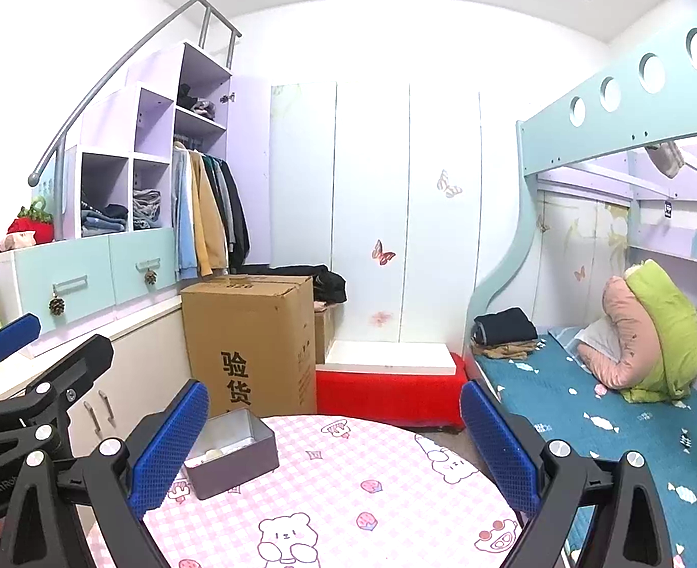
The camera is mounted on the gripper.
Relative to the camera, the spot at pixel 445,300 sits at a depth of 167.9 cm.
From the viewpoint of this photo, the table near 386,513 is 33.3 cm away.
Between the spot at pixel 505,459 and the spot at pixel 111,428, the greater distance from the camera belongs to the spot at pixel 111,428.
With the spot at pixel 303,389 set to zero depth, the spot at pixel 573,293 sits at 38.2 cm.
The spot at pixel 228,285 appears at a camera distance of 116.2 cm.
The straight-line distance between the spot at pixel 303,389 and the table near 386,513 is 87.9 cm.
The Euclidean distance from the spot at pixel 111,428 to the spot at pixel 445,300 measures 164.6 cm.
